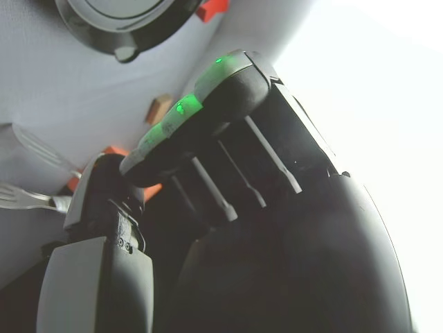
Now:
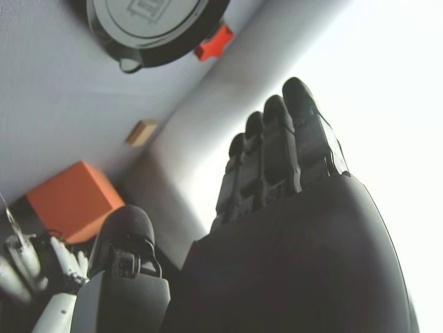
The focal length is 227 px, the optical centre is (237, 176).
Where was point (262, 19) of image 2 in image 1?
out of view
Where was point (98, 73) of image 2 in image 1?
[97, 67]
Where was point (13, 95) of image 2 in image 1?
[23, 110]
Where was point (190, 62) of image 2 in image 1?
[193, 26]
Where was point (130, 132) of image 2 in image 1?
[147, 112]
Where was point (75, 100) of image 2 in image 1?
[84, 98]
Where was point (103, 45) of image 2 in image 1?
[90, 43]
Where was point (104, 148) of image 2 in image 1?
[126, 131]
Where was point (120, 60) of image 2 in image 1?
[114, 53]
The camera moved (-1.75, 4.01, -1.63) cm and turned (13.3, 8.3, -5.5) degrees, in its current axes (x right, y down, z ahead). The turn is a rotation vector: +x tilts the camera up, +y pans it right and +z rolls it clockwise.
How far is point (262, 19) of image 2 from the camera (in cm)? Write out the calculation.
In image 1: out of view, so can't triangulate
Estimated depth ~ 34.8 cm
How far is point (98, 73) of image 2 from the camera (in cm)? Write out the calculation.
In image 1: (97, 67)
Lens distortion: small
Without the rotation = (97, 67) rotated by (-13.3, -8.3, 5.5) degrees = (72, 105)
Disparity in y = 105 - 73 = 32 px
Pixels from centre = 105 - 176 = -71 px
Depth = (focal length * move down - pixels from centre * move ahead) / disparity = (227 * 4.01 - (-71) * (-1.63)) / 32 = (910.27 - 115.73) / 32 = 794.54 / 32 = 24.8 cm
